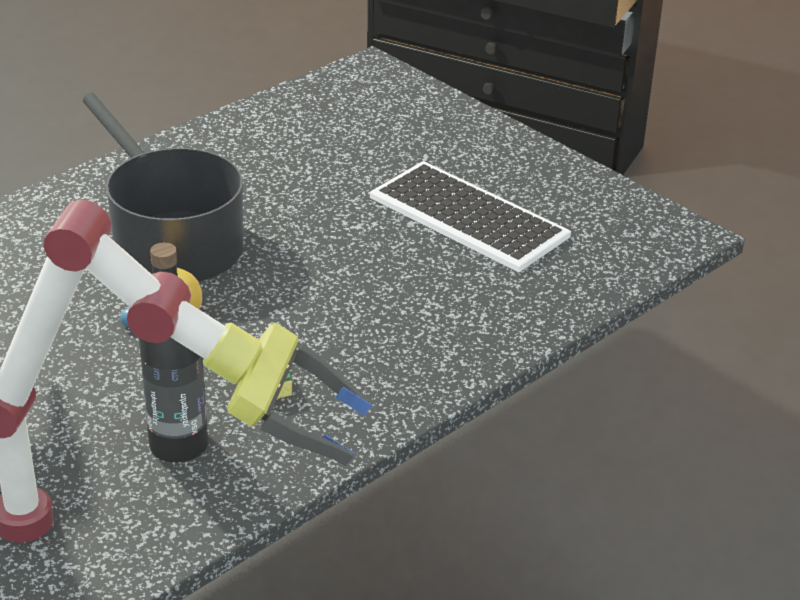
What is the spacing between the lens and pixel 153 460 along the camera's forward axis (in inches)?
77.85

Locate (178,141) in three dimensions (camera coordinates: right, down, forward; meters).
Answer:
(-0.372, -0.266, 2.617)

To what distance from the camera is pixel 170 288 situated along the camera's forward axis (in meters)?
1.631

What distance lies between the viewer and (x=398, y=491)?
2.839 m

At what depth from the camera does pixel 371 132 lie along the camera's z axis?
8.715 feet

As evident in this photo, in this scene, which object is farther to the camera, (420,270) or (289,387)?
(420,270)

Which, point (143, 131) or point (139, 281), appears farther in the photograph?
point (143, 131)

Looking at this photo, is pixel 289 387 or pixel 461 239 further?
pixel 461 239

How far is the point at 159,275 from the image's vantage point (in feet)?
5.395

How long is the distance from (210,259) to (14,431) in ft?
1.939

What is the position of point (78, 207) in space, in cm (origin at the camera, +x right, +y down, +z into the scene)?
(-33.0, -9.5, 160.0)

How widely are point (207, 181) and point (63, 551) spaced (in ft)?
2.428

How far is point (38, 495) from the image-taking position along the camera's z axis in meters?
1.871

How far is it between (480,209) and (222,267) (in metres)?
0.421

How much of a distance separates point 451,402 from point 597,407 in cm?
101.4

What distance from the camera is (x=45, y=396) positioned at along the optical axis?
207.4 centimetres

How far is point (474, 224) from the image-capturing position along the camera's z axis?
240.3 centimetres
